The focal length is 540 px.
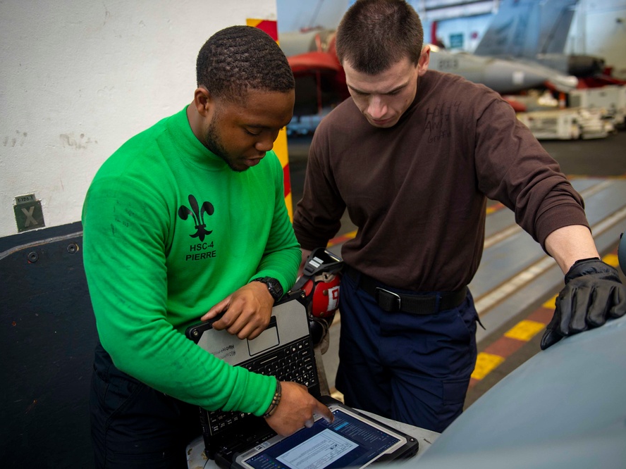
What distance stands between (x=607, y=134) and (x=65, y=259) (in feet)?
47.3

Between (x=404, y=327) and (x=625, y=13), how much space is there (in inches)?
1046

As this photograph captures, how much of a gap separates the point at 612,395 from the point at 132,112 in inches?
73.0

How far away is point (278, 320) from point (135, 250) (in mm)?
384

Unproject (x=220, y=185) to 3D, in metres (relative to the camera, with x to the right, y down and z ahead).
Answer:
(-0.22, -0.12, 1.28)

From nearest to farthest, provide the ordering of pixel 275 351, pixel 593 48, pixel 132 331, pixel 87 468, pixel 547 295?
1. pixel 132 331
2. pixel 275 351
3. pixel 87 468
4. pixel 547 295
5. pixel 593 48

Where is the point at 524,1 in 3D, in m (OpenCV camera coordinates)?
(7.35, -8.09, 18.76)

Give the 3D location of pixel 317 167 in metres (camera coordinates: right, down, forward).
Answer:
(0.02, -0.25, 2.01)

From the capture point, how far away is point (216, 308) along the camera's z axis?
1.21m

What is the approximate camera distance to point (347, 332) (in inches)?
79.6

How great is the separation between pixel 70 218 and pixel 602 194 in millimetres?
7371

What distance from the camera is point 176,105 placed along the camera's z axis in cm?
218

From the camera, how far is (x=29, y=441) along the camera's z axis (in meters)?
1.88

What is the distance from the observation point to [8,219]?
1.74 metres

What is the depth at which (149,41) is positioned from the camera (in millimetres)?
2043

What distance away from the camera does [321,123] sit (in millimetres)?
1984

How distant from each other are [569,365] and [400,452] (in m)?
0.48

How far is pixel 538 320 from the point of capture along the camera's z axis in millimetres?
4019

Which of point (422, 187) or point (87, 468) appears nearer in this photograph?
point (422, 187)

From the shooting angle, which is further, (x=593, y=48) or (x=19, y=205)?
(x=593, y=48)

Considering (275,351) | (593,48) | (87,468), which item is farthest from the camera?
(593,48)

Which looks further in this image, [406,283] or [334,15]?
[334,15]

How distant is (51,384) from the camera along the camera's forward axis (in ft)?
6.27
